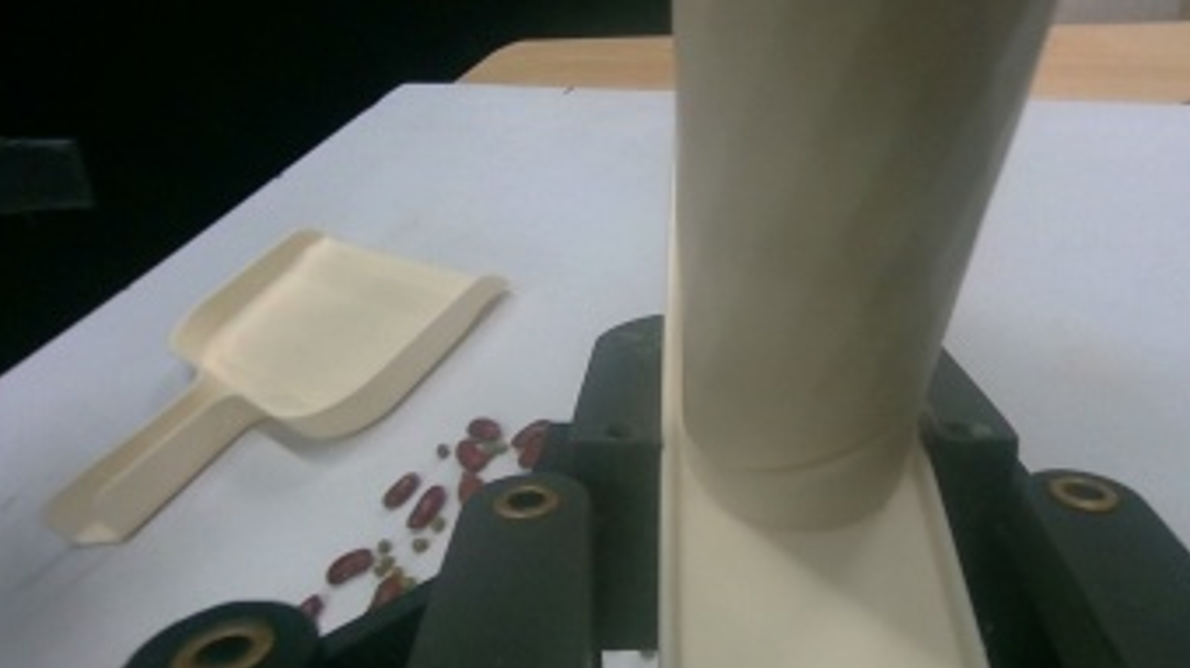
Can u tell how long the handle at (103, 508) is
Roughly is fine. 8 centimetres
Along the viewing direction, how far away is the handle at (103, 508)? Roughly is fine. 30 centimetres
